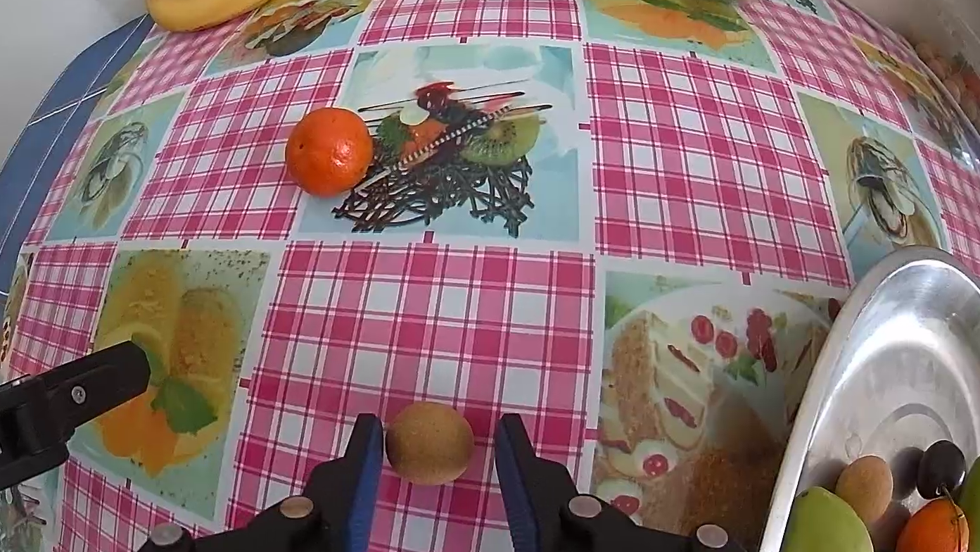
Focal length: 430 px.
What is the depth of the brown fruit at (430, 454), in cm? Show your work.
Actual size: about 2.5 cm
Edge pixels: (430, 401), (430, 486)
Size in the image = 486 - 401 = 85 px
Distance from the camera = focal length * actual size / size in the image = 430 * 2.5 / 85 = 12.6 cm
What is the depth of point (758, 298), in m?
0.129
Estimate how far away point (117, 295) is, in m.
0.189
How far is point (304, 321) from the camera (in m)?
0.161
